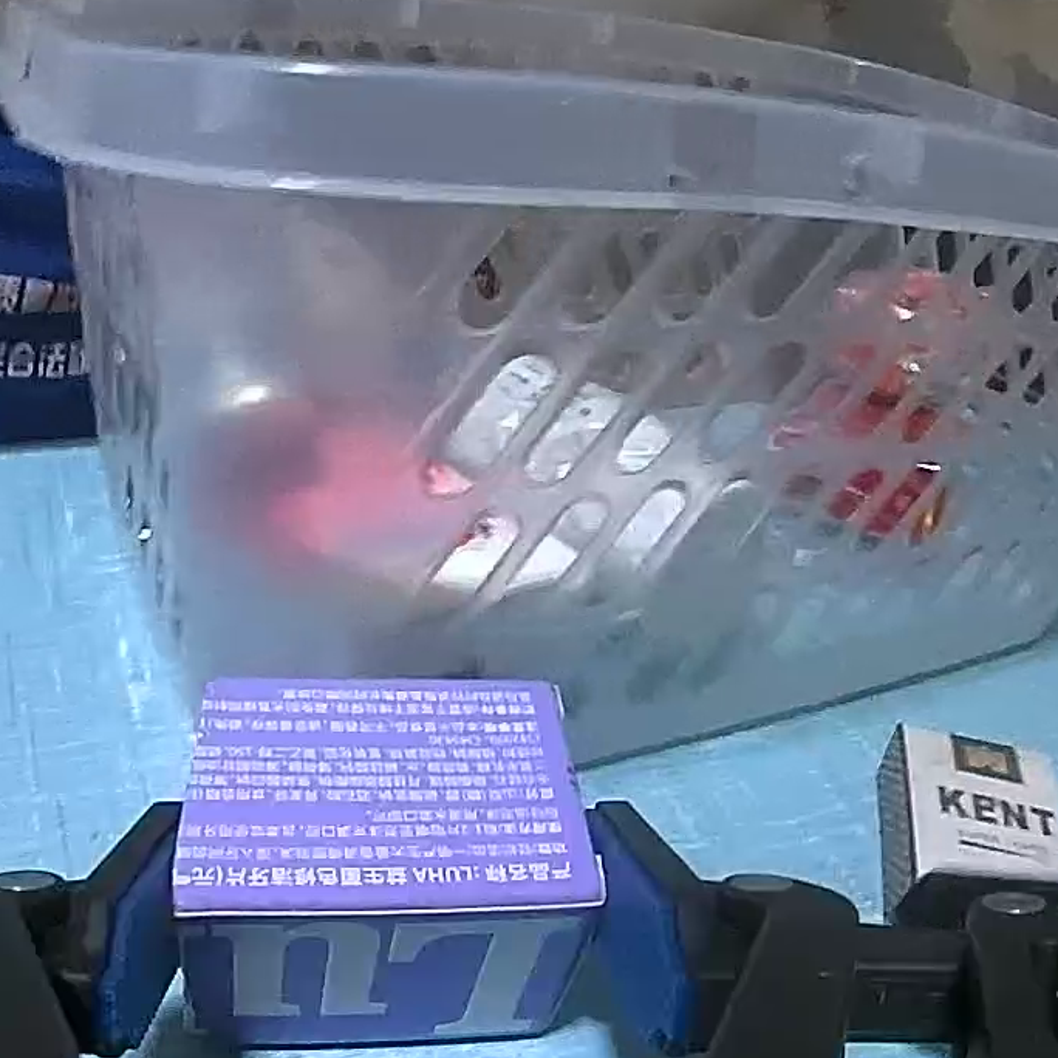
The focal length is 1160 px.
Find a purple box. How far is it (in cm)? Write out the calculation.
Location: (384, 856)
Edge pixels: (175, 862), (597, 865)
Size in pixels = √((597 − 175)² + (865 − 862)²) = 422 px
True size ≈ 5.1 cm
Depth = focal length × true size ÷ size in pixels = 1160 × 5.1 ÷ 422 = 14.0 cm
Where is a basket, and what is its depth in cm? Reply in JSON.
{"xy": [701, 381], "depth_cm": 17.4}
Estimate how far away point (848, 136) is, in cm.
14.8
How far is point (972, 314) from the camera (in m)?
0.187
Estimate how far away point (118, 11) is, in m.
0.260
